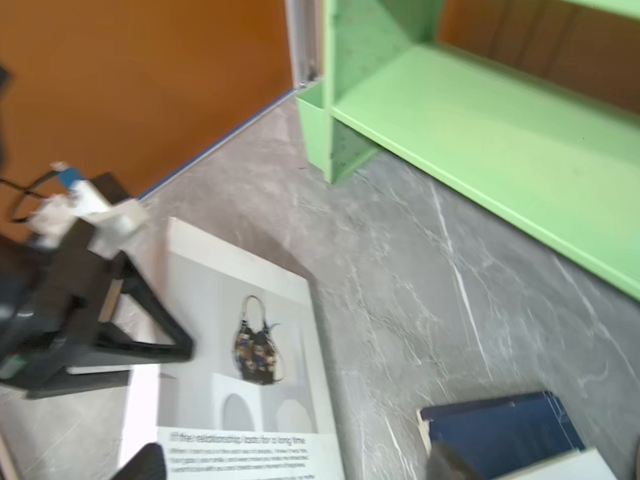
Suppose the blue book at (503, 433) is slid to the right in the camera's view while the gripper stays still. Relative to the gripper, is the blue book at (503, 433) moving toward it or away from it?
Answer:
away from it
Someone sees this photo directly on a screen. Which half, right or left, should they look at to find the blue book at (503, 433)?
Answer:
right
